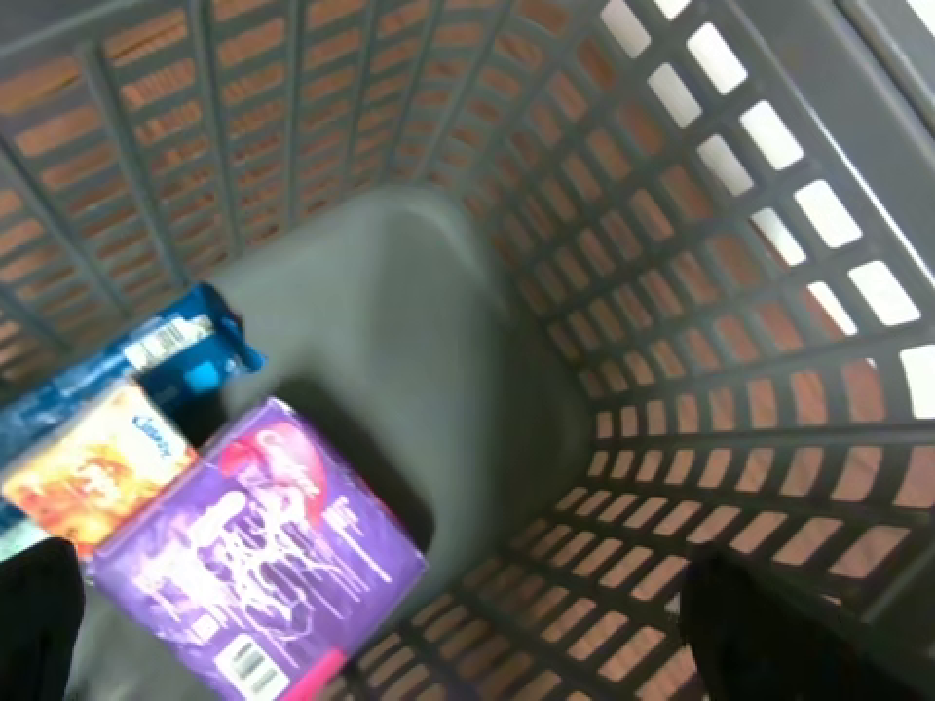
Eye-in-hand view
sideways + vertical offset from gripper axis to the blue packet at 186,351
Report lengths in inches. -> The gripper should go 4.2 in left and 3.2 in down.
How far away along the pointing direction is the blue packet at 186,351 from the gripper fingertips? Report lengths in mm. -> 243 mm ahead.
